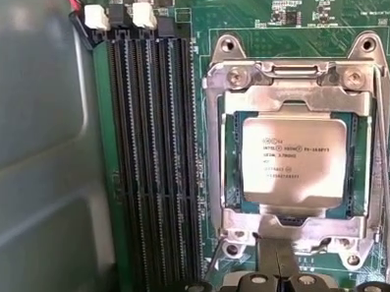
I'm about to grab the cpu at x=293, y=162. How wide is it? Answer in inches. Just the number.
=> 1.7
